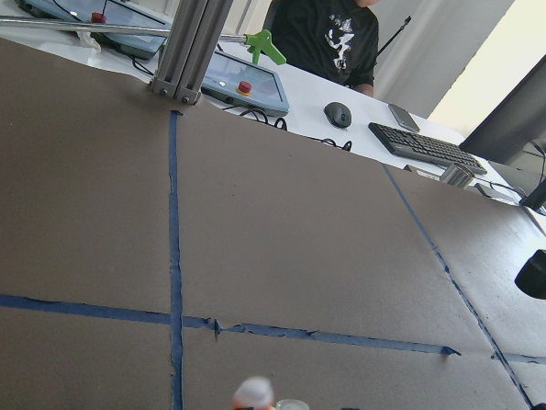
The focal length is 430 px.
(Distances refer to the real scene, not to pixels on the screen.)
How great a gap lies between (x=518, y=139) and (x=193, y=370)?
3.228 feet

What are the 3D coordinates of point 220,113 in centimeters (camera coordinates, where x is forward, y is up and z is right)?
(66.7, 14.3, -8.2)

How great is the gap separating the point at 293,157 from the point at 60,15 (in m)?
0.58

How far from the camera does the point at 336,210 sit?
0.60m

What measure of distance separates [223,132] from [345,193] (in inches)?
8.07

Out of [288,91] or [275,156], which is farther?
[288,91]

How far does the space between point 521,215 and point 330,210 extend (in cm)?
58.6

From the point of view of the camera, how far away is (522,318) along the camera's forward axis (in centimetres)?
60.3

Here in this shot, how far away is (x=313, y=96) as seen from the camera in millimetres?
1255

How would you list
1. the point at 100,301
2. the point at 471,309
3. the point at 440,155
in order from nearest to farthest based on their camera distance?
the point at 100,301 → the point at 471,309 → the point at 440,155

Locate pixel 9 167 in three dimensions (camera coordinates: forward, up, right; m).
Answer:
(0.393, 0.034, -0.244)

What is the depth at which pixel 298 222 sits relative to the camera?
53.8 cm

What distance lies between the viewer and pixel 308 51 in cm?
166.2

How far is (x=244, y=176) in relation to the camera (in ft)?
1.85

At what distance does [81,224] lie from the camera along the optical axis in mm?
381

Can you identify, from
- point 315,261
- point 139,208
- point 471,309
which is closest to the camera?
point 139,208

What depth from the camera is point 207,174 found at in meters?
0.53

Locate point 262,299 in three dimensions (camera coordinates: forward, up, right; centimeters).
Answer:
(41.1, -9.0, -1.0)

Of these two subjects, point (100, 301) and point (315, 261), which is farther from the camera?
point (315, 261)

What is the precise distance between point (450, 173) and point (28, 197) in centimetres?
83.5

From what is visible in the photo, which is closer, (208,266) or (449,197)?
(208,266)

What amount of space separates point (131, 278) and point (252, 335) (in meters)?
0.12

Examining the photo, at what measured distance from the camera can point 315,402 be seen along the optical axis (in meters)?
0.35
